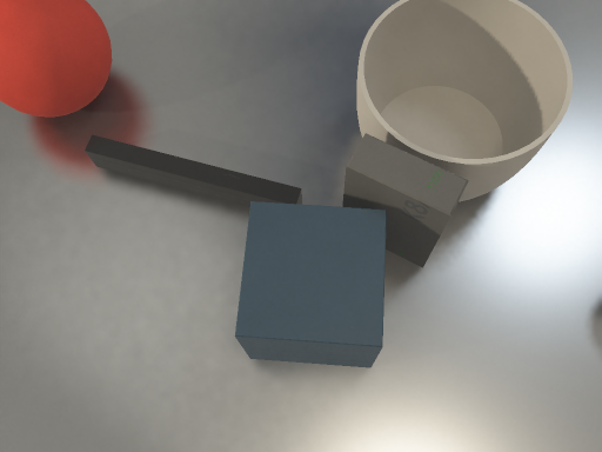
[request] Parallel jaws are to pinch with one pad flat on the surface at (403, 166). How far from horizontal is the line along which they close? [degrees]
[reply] 90°.
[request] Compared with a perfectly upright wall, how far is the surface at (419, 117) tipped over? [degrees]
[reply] 90°.
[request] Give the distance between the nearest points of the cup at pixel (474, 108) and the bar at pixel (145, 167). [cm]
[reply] 3.7 cm.
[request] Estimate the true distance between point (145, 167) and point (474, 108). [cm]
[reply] 17.6 cm.
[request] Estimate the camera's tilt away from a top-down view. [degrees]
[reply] 21°.
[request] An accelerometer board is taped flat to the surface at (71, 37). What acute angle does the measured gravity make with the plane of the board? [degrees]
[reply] 40°.
